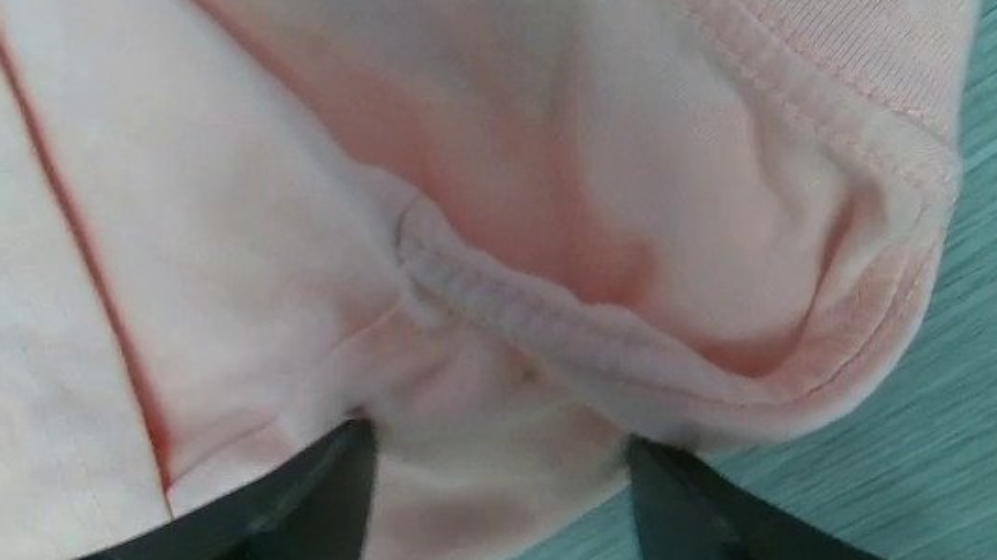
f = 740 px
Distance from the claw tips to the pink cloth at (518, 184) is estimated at five centimetres.
